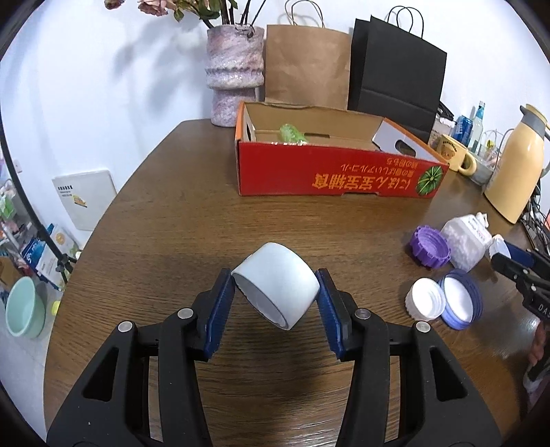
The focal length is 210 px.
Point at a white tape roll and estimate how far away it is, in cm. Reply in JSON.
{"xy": [274, 278], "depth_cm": 9.0}
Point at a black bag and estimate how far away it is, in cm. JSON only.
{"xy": [396, 70], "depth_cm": 33.9}
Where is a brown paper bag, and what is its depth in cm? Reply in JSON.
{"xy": [306, 59], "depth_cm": 37.4}
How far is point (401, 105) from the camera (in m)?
0.39
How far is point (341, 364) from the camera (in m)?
0.12
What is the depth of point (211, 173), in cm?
28.3
